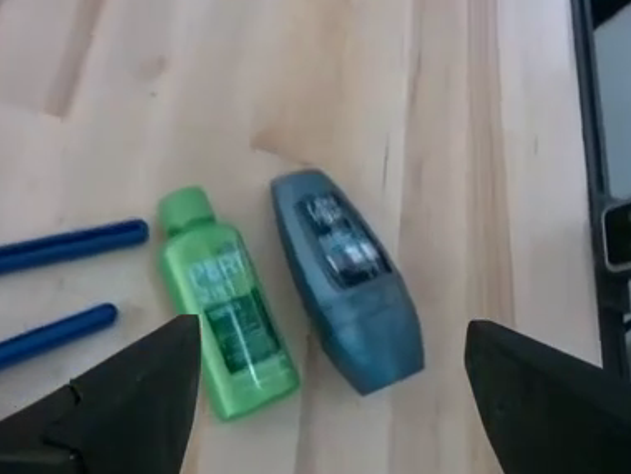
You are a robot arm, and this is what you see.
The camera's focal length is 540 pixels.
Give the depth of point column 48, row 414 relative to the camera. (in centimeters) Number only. 6.3
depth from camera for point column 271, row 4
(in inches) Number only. 12.3
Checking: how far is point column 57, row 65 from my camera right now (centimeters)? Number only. 25.0
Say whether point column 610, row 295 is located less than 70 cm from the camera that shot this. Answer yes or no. Yes
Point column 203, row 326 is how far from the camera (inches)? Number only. 8.5
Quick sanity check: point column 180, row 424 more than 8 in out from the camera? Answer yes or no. No
